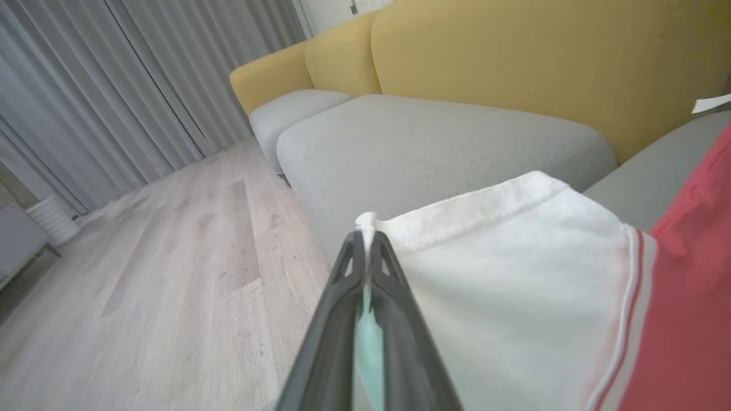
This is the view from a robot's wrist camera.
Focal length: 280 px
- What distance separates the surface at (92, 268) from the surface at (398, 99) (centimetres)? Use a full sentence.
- The actual distance between the surface at (92, 268) and the surface at (398, 99) is close to 196.4 cm.
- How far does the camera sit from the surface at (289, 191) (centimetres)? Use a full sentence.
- The distance between the lens and the surface at (289, 191) is 155.8 cm.
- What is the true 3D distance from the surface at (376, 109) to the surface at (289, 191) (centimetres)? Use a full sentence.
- The surface at (376, 109) and the surface at (289, 191) sit about 76.5 cm from each other.
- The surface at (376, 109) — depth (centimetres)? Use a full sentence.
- The z-distance from the camera to the surface at (376, 109) is 99.6 cm.
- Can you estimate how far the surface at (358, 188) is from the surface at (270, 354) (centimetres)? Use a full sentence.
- The distance separating the surface at (270, 354) and the surface at (358, 188) is roughly 52.4 cm.
